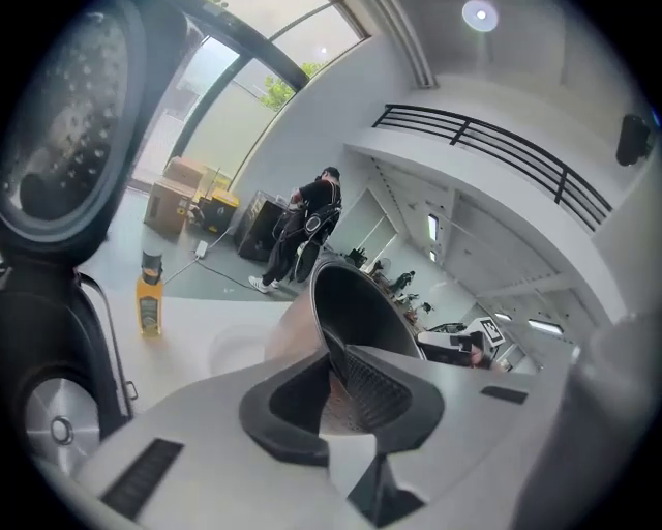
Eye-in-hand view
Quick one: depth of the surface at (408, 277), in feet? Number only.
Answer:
16.3
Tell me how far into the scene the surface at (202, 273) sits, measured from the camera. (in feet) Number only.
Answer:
4.2
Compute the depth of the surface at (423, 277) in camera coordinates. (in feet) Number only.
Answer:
15.7
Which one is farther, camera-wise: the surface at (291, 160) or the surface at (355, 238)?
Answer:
surface at (355, 238)
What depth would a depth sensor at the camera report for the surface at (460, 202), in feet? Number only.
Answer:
6.6
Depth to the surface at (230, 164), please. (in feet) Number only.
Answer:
6.2
